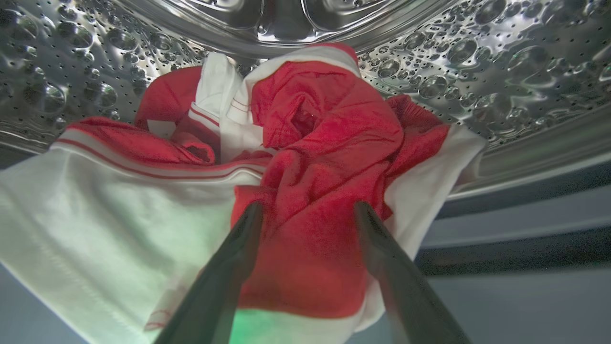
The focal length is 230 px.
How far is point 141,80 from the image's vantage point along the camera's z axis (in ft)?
0.76

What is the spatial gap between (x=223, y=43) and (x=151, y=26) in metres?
0.08

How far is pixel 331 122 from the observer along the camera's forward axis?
0.13m

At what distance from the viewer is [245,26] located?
28.2cm

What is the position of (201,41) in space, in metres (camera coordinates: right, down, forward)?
(-0.125, -0.170, 0.277)

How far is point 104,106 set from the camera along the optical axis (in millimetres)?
207

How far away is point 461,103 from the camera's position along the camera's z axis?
0.842 feet

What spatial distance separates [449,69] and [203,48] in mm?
292

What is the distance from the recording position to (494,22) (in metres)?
0.23

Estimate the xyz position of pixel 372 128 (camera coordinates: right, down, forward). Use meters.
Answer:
(0.039, -0.032, 0.135)

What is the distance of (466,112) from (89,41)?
1.273ft

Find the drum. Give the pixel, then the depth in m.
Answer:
[478, 56], 0.244 m

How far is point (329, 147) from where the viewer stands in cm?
13.5

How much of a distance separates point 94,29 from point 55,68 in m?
0.06

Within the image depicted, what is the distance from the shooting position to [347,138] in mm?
136
